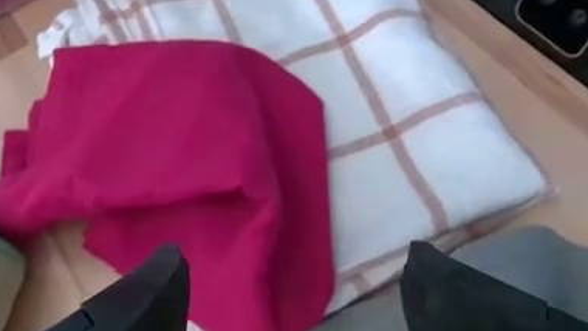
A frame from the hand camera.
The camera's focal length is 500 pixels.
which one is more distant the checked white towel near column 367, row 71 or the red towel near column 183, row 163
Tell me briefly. The checked white towel is more distant.
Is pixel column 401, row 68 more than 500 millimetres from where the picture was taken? No
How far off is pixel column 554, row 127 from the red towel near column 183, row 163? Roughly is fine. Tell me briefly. Roughly 191 millimetres.
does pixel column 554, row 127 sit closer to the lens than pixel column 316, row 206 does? No
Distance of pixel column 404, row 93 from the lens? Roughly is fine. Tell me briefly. It's about 266 millimetres away.
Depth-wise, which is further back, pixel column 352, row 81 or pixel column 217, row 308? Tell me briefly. pixel column 352, row 81
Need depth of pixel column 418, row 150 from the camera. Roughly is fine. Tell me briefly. I'd say 251 millimetres.
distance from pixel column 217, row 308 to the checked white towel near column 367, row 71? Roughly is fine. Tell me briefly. That's roughly 149 millimetres.
